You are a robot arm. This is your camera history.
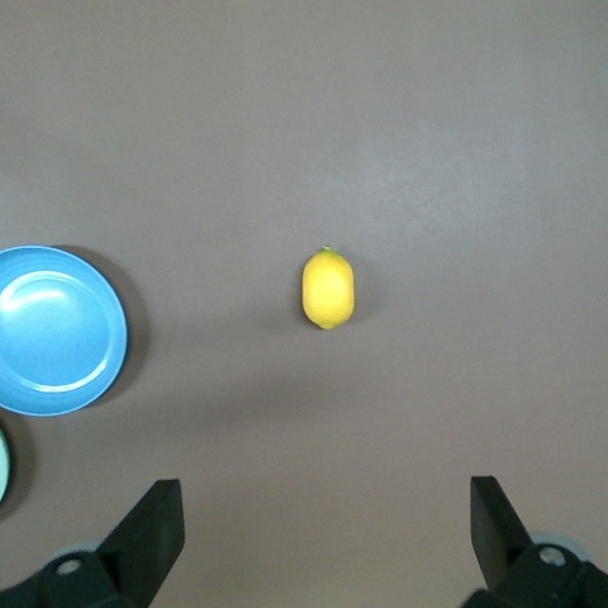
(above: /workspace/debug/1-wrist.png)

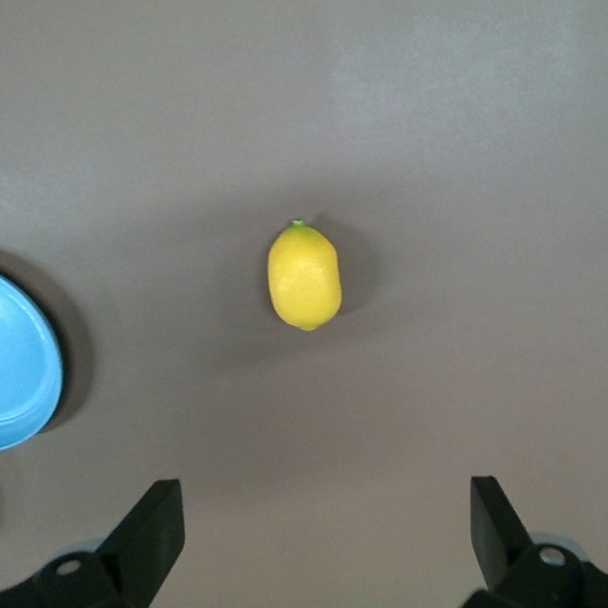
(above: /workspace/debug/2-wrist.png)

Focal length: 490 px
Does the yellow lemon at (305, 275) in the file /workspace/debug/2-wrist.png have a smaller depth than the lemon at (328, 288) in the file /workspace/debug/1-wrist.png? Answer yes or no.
Yes
